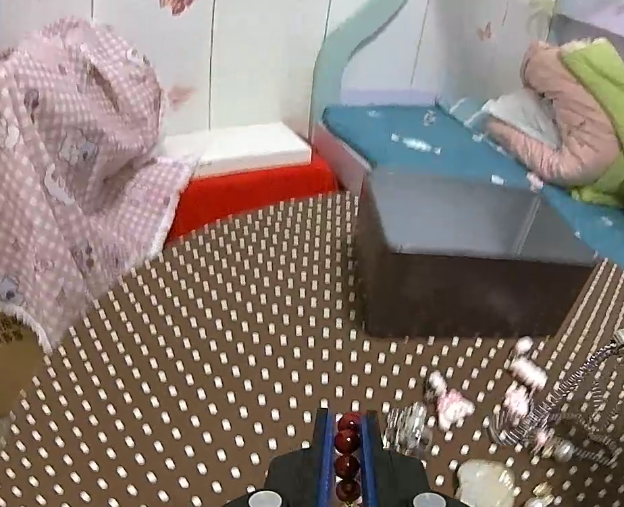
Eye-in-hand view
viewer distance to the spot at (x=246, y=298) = 26.9 centimeters
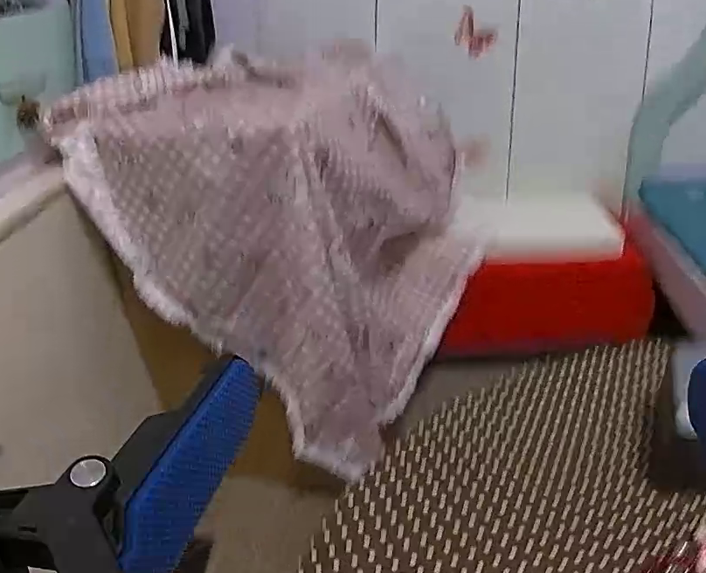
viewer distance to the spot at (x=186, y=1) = 115.4 centimeters
